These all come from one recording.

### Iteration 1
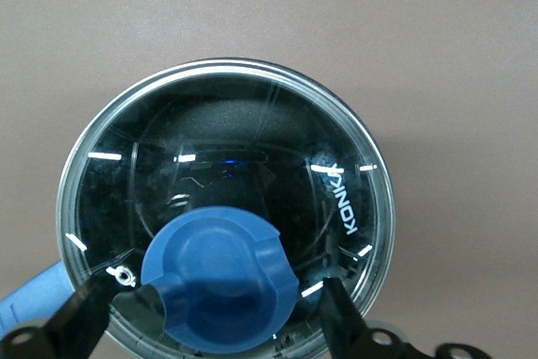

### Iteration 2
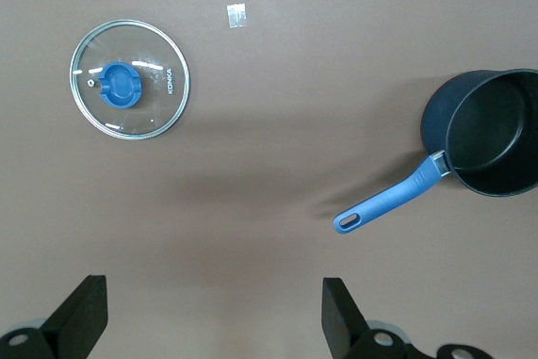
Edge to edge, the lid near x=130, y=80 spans 0.17 m.
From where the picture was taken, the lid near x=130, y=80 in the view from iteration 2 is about 0.48 m away.
